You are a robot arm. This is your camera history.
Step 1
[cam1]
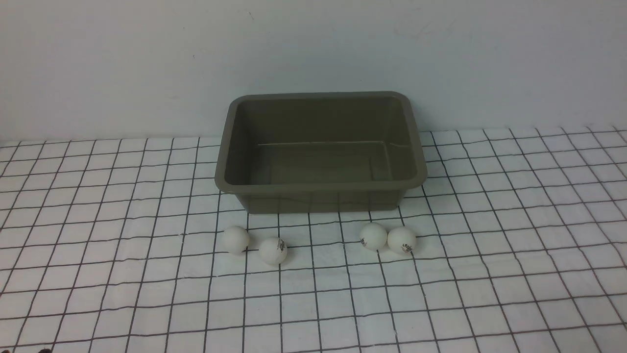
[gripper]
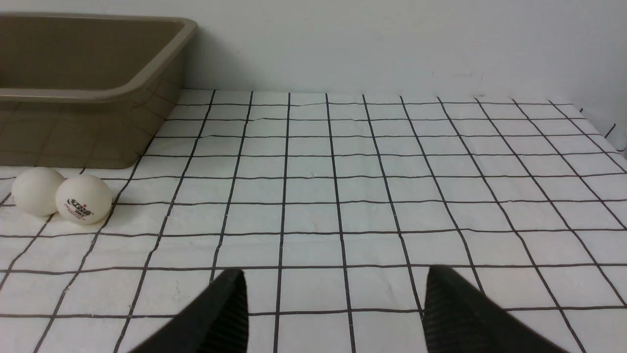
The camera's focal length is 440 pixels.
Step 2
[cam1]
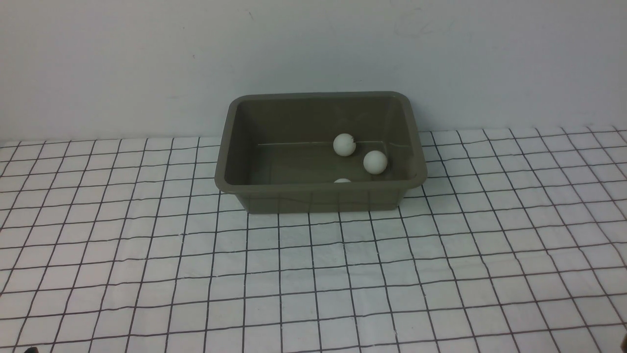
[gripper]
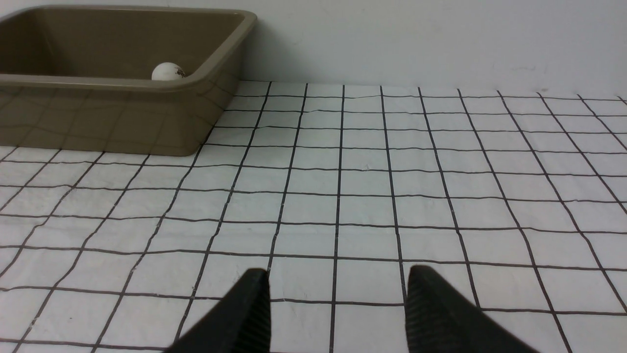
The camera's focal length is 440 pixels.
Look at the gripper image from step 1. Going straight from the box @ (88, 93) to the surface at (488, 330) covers 36.2 centimetres.
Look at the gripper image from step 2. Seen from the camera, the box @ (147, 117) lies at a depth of 40.6 centimetres.
